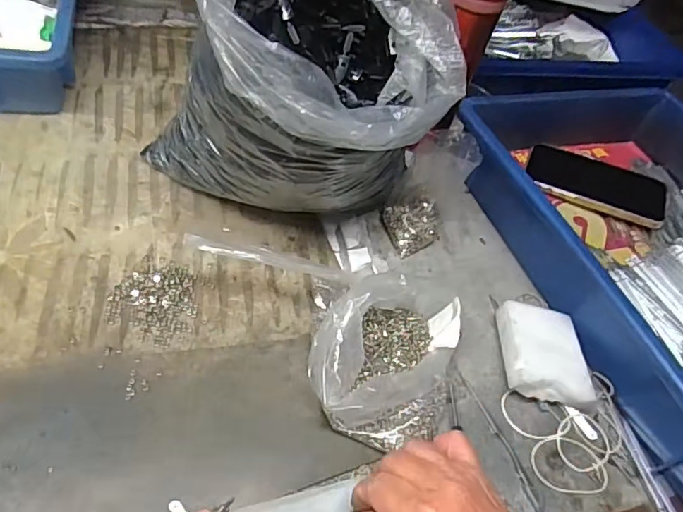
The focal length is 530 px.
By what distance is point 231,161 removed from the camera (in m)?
0.406

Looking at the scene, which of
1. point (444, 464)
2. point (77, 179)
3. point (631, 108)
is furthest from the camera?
point (631, 108)

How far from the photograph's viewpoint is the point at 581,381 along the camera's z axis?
0.413 m

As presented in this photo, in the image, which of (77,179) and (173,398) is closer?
(173,398)

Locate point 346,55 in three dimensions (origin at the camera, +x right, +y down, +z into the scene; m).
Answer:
(0.004, -0.156, 0.413)

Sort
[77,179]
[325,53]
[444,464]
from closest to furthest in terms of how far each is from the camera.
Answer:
1. [444,464]
2. [325,53]
3. [77,179]

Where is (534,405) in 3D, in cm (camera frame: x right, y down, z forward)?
(14.9, 11.6, 42.3)

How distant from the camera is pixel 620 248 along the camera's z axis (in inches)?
21.99

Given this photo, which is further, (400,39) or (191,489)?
(400,39)

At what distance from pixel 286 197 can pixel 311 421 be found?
0.568 ft

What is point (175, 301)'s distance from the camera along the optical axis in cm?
41.2

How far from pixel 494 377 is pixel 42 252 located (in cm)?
37.6

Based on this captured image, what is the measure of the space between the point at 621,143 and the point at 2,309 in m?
0.671

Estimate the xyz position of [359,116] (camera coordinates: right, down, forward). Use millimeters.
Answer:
(11, -91, 348)

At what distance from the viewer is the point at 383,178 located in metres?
0.465

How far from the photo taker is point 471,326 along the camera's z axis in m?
0.462

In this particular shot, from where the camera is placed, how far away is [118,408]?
353 mm

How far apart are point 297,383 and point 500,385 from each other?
0.161m

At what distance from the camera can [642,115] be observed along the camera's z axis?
0.646 meters

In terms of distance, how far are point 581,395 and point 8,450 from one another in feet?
1.302

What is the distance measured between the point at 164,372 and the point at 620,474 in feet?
1.115

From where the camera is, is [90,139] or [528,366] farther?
[90,139]

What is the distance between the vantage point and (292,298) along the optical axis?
0.441m
